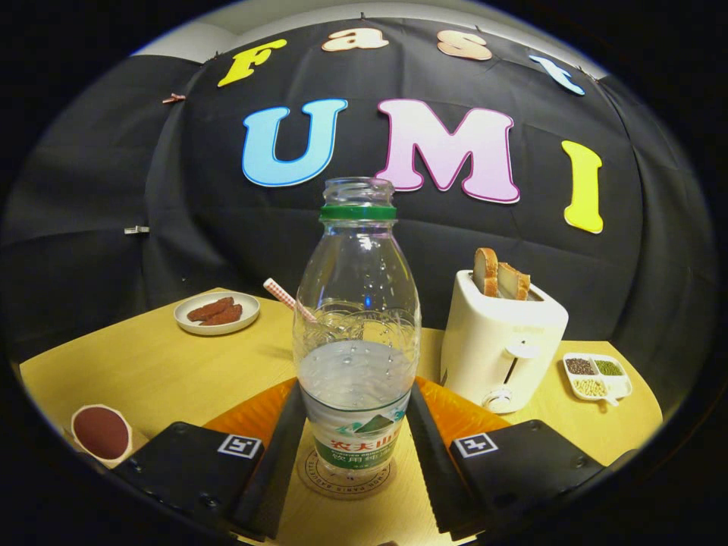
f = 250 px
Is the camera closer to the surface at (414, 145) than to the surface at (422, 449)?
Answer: No
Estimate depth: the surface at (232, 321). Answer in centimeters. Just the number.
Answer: 45.2
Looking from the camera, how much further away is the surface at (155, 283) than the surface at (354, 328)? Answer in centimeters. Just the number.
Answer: 66.4
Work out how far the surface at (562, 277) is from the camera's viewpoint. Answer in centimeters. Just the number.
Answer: 47.5
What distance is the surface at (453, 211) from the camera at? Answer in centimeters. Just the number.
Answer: 51.3
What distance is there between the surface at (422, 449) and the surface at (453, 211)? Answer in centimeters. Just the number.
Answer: 52.8
